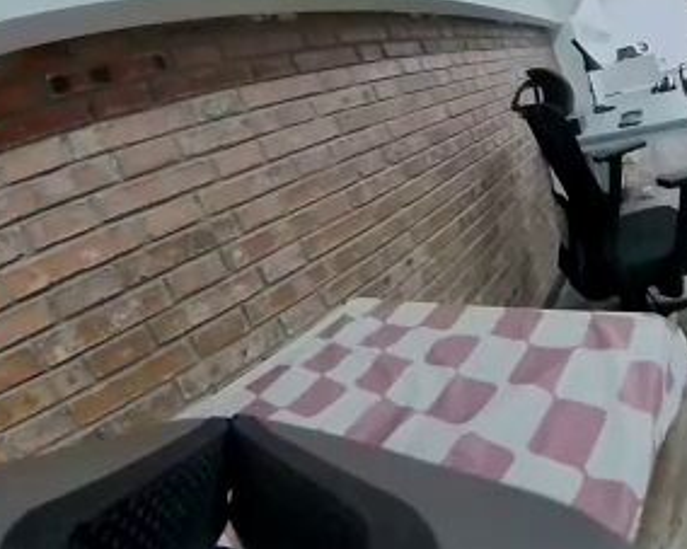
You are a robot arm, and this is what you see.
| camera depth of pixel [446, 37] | 126.3 centimeters |
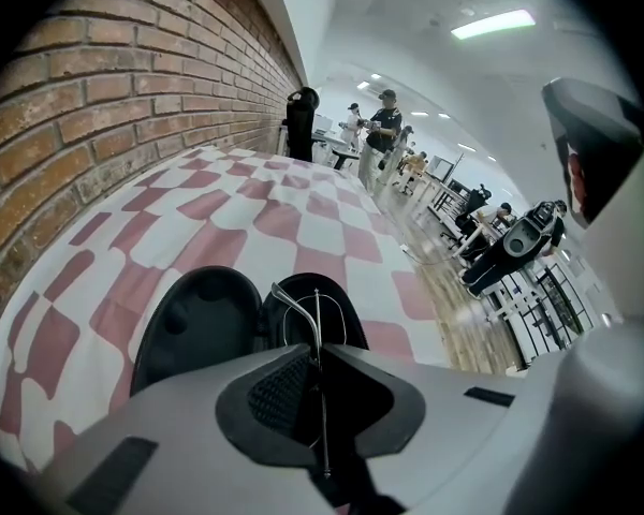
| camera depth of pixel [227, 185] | 26.6 centimeters |
